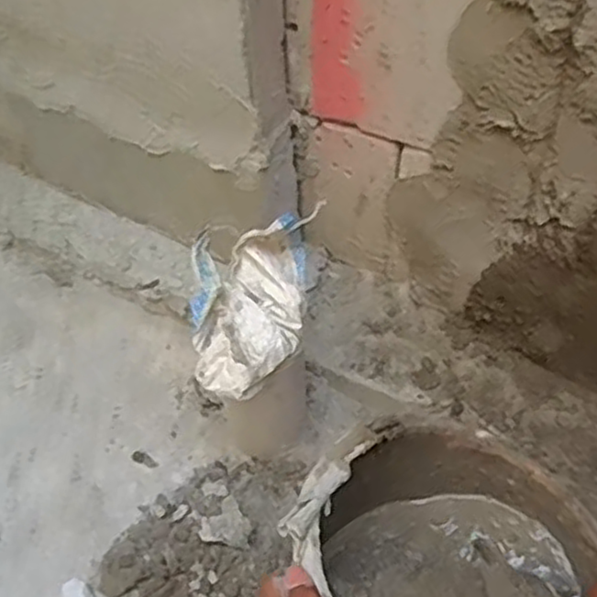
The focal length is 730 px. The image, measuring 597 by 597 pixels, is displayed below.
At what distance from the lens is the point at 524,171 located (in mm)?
667

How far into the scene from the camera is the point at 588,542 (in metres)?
0.607

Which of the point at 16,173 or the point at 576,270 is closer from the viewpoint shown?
the point at 576,270

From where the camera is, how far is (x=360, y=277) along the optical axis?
2.934 ft

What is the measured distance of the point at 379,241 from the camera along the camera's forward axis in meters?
0.841

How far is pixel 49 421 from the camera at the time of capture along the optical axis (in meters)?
0.853

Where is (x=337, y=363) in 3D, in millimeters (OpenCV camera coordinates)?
(45, 75, 848)

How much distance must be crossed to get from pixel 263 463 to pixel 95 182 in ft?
1.387

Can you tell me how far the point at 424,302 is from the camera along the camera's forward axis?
86.7 cm

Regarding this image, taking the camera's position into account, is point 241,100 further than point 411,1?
Yes

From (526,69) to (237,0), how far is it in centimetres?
23.9

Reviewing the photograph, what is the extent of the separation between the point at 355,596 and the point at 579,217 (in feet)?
1.260

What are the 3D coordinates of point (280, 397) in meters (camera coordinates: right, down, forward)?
(-0.018, 0.098, 0.722)

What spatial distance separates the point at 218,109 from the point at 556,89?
300 millimetres

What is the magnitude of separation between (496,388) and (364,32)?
40.0cm

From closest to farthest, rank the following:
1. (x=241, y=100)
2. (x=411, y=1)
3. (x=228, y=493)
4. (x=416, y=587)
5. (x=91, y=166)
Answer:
1. (x=416, y=587)
2. (x=411, y=1)
3. (x=241, y=100)
4. (x=228, y=493)
5. (x=91, y=166)

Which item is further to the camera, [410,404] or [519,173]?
[410,404]

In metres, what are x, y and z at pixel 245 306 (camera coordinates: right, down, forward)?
(-0.049, 0.008, 0.673)

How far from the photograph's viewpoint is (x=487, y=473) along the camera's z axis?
655mm

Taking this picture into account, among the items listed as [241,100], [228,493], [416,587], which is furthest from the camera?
[228,493]

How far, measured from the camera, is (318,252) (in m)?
0.901

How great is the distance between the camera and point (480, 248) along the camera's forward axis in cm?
76.0

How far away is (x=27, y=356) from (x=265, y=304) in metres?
0.392
